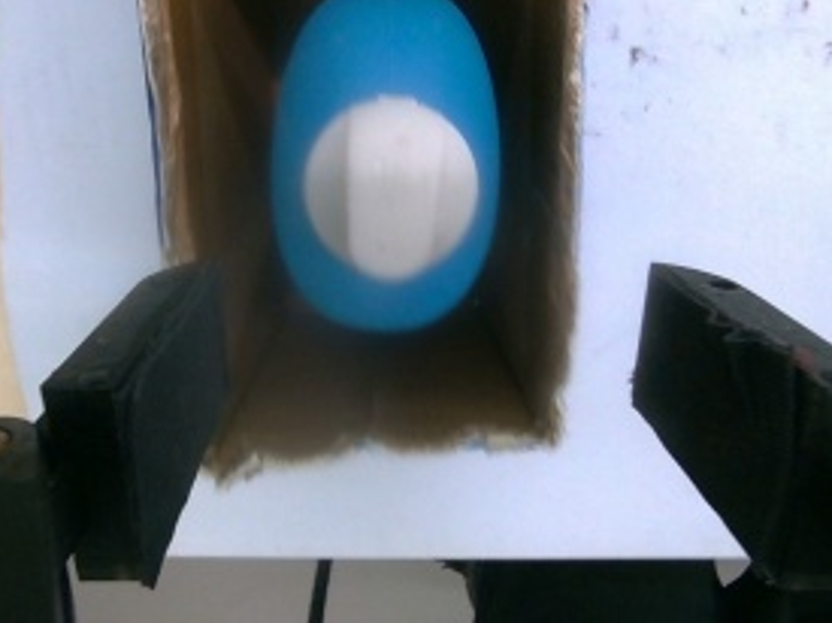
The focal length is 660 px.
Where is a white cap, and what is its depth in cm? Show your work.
Location: (391, 170)
Edges: (329, 124), (453, 248)
Size in the image = sqrt((453 - 329)^2 + (248 - 124)^2) = 175 px
True size ≈ 3.3 cm
Depth = focal length * true size / size in the image = 660 * 3.3 / 175 = 12.4 cm
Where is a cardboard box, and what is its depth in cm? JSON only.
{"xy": [452, 385], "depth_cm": 19.0}
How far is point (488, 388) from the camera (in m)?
0.187
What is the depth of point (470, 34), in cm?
15.9
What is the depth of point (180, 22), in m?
0.159
